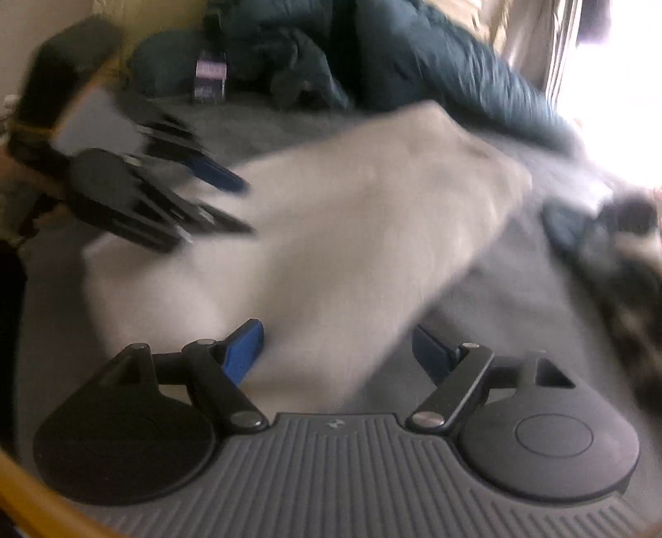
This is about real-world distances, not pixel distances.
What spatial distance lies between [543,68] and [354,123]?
1.73 metres

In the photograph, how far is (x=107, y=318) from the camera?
0.16m

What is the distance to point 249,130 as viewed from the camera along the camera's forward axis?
45.2 centimetres

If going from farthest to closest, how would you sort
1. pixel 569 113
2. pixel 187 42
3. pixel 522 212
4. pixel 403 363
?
pixel 569 113 > pixel 187 42 > pixel 522 212 > pixel 403 363

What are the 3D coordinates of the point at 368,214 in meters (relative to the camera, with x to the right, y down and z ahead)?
(0.026, -0.038, 0.264)

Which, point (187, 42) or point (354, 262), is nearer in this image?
point (354, 262)

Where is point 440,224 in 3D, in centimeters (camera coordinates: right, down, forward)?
(9.2, -3.1, 26.8)

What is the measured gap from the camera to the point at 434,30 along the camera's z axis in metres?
0.62

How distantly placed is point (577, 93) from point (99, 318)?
8.379ft

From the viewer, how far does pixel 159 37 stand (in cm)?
54.5

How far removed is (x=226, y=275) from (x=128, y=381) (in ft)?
0.47

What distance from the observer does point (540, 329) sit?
247mm

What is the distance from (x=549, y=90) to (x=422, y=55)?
1579mm

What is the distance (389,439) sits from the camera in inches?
2.06

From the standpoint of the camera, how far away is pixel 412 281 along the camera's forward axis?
8.71 inches

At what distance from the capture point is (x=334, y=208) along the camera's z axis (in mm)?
271

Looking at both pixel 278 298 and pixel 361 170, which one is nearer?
pixel 278 298
